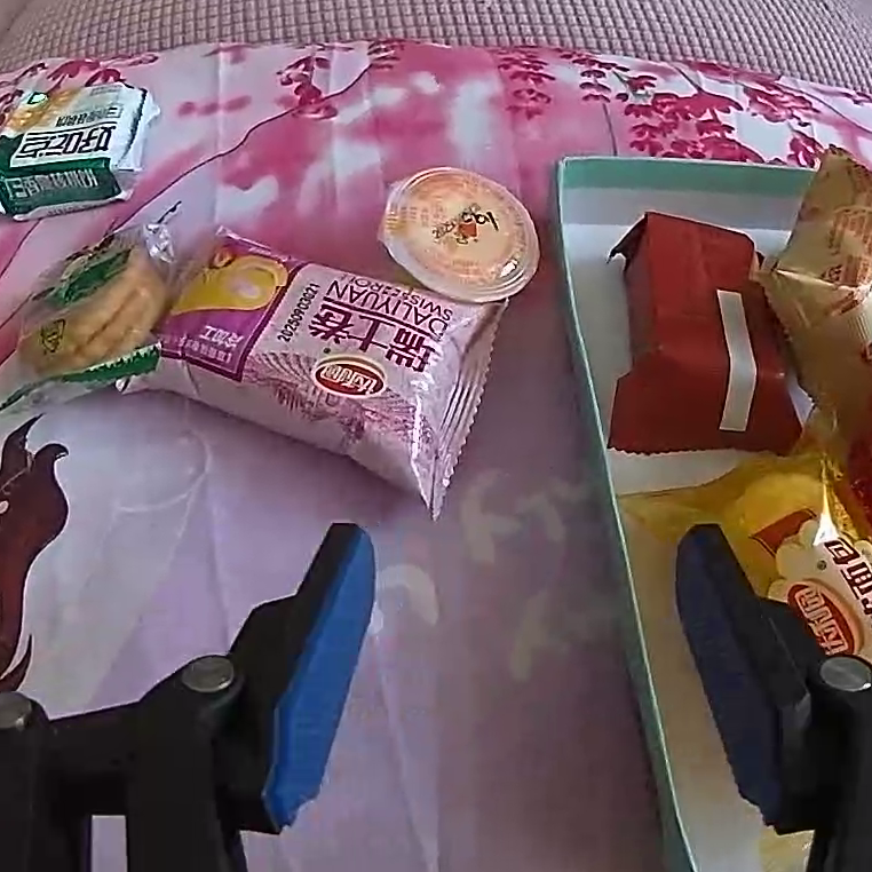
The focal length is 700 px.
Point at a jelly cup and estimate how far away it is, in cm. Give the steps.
Pixel: (461, 236)
Edge pixels: (386, 205), (537, 265)
Apparent span = sqrt((537 - 386)**2 + (265 - 205)**2) = 162 px
Real span ~ 4.8 cm
Depth = focal length * real span / apparent span = 700 * 4.8 / 162 = 20.7 cm
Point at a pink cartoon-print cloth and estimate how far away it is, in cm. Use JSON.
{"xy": [181, 605], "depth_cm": 16.3}
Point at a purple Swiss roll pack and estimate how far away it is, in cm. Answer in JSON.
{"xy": [341, 354], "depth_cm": 17.8}
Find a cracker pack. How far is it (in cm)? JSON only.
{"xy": [89, 308], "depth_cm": 16.7}
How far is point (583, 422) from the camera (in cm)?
20.5
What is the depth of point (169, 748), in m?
0.06
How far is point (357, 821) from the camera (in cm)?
14.0
